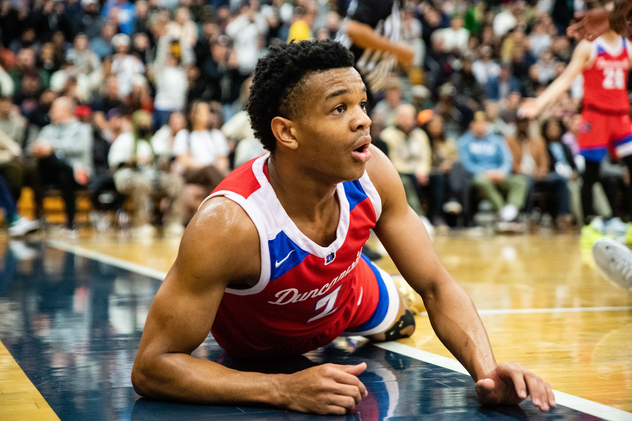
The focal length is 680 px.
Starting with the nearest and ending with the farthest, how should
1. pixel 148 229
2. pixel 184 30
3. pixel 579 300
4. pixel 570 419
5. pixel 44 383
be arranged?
pixel 570 419 < pixel 44 383 < pixel 579 300 < pixel 148 229 < pixel 184 30

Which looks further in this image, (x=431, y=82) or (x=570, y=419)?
(x=431, y=82)

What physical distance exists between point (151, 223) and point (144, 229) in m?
1.06

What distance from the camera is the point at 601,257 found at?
3.56 metres

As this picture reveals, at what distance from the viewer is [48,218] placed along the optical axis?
10.3m

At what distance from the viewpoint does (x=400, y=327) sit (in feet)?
9.62

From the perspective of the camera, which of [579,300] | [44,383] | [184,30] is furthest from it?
[184,30]

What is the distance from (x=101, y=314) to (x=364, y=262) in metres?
1.53

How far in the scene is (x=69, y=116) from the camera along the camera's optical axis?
9.47 m

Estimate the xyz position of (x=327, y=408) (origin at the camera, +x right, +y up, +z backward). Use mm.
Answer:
(31, -526, -1813)

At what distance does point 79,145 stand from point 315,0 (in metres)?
5.33

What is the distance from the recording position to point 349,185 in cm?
224

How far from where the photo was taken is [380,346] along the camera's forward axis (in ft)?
9.36

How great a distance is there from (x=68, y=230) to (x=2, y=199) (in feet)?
3.00

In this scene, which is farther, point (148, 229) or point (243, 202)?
point (148, 229)

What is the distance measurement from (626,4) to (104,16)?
1088 cm

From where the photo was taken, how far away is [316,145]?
79.1 inches

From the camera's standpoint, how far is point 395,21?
15.6 ft

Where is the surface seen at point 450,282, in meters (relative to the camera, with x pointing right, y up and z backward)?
(0.43, -0.23, -2.20)

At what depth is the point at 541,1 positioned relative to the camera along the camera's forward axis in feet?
46.5

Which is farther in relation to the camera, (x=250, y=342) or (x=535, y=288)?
(x=535, y=288)

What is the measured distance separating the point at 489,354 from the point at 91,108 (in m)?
9.78

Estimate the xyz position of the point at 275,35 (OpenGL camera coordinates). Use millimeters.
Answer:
(-712, 3103, -12109)
